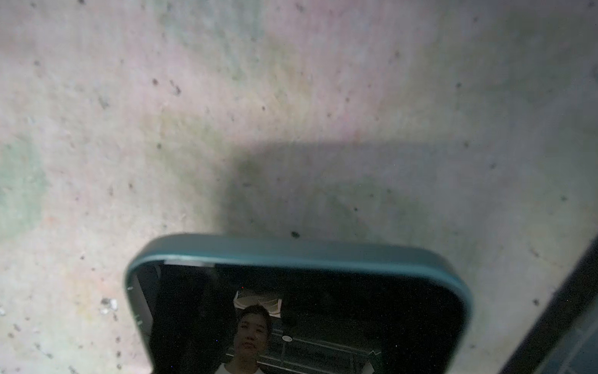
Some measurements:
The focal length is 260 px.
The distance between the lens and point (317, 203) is 8 cm.
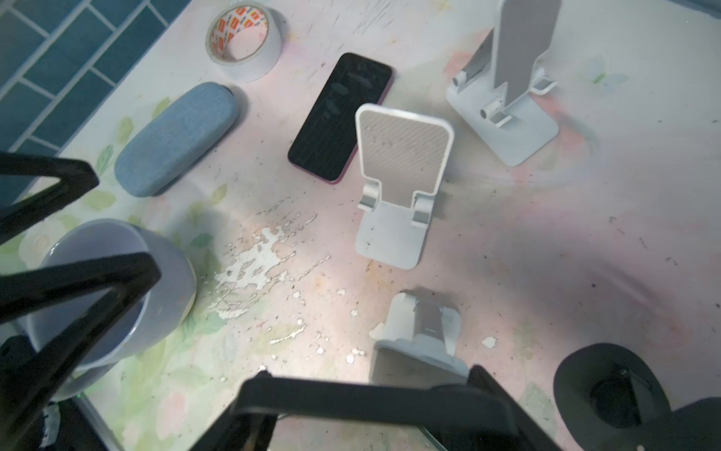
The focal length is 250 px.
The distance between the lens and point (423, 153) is 18 cm.
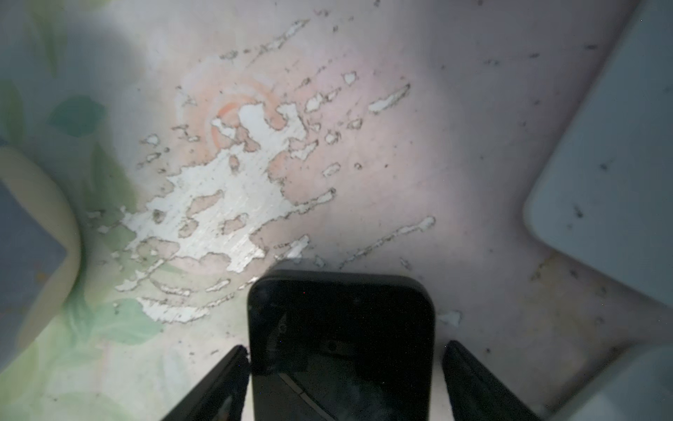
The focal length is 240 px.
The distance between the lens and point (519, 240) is 9 cm.
